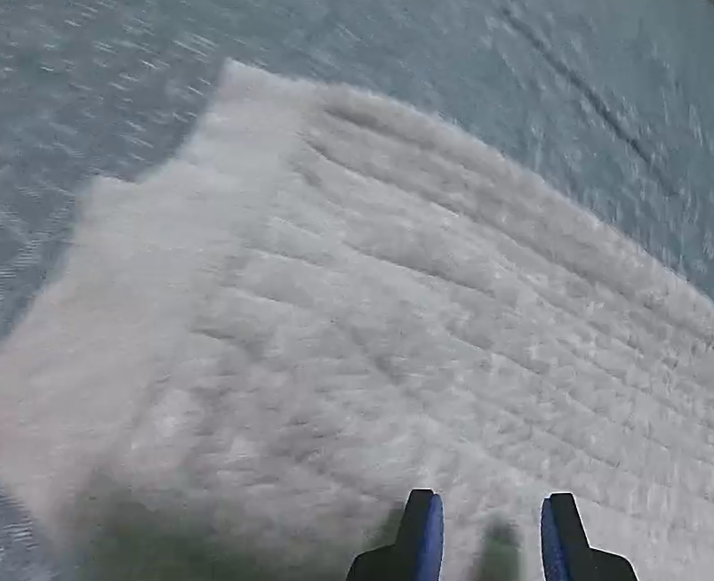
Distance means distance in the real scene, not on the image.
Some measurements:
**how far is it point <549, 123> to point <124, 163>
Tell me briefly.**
The distance of point <549, 123> from point <124, 163> is about 21.7 cm.

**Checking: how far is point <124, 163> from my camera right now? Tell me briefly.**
The distance from the camera to point <124, 163> is 19.5 cm.

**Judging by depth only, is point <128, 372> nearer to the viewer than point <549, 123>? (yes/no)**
yes

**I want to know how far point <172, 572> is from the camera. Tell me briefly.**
The scene depth at point <172, 572> is 13.2 cm.

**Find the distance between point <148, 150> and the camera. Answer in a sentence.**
Relative to the camera, point <148, 150> sits at a depth of 20.0 cm.

